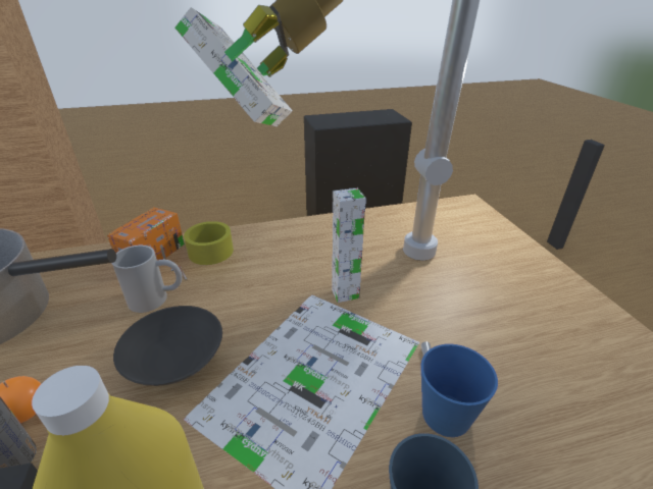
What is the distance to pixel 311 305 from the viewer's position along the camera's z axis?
70.8 cm

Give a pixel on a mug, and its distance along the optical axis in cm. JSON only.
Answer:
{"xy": [143, 278], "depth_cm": 65.8}

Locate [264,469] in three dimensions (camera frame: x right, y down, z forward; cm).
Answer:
(-7.3, 26.7, 47.1)

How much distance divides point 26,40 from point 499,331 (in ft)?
5.045

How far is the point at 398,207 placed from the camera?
1011 mm

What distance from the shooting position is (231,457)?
0.483m

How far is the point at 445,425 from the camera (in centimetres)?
48.7

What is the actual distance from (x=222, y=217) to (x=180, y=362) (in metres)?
1.795

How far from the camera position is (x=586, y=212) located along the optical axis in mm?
2380

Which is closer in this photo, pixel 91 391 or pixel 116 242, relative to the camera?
pixel 91 391

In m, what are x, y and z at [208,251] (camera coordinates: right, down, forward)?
(-0.233, 0.013, 0.788)

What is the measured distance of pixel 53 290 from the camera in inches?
29.07

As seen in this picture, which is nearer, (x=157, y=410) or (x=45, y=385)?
(x=45, y=385)

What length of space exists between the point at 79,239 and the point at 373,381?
1.305 m

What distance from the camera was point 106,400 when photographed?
211 mm

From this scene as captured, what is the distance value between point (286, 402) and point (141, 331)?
0.260 m

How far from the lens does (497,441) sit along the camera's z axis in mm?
500

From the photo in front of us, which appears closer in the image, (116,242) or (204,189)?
(116,242)

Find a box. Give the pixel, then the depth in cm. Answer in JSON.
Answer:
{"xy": [347, 242], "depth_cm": 64.5}
